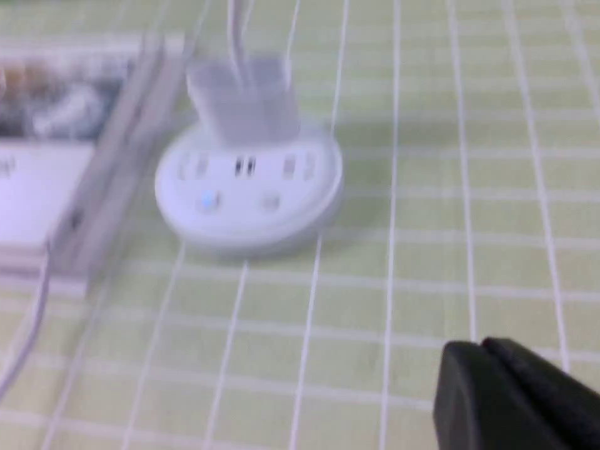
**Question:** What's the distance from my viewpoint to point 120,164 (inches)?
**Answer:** 17.7

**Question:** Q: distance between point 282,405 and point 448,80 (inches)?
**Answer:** 11.9

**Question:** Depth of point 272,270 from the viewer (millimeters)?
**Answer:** 381

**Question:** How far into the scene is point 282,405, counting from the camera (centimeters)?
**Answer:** 32.7

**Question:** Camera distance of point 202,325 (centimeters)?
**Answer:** 36.1

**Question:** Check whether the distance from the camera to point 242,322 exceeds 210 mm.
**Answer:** Yes

